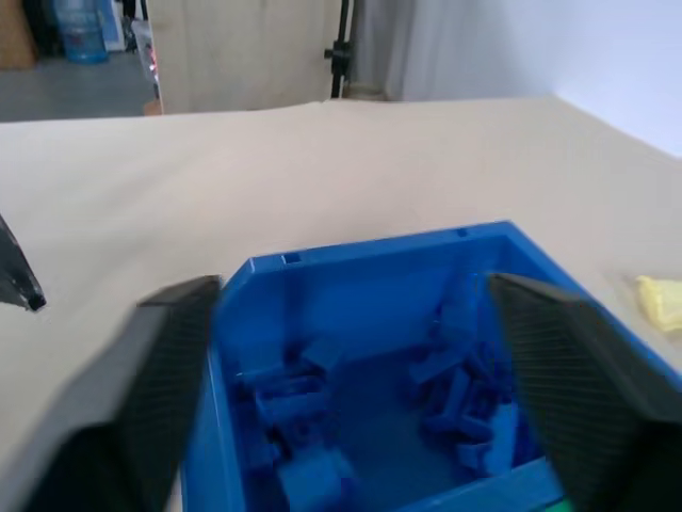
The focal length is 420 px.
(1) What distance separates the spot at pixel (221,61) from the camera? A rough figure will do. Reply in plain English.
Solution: The estimated depth of the spot at pixel (221,61) from the camera is 86 centimetres.
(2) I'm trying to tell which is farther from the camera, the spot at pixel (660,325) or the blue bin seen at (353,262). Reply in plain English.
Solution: Ranking the spot at pixel (660,325) and the blue bin seen at (353,262) by depth, the farther comes out as the spot at pixel (660,325).
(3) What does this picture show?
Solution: It shows an open blue bin with small blue parts inside, sitting on a pale tabletop between two dark, blurry gripper fingers.
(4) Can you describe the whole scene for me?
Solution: A container holding two loose piles of small parts rests on a light-coloured table, with dark gripper fingers blurred in the foreground. A pale yellow item lies near the right edge, and the tip of something dark pokes in from the left. Behind the table there is a pale panel, a black stand or pole, and a large water jug on the floor at the upper left.
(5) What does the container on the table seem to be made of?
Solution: It seems to be made of plastic.
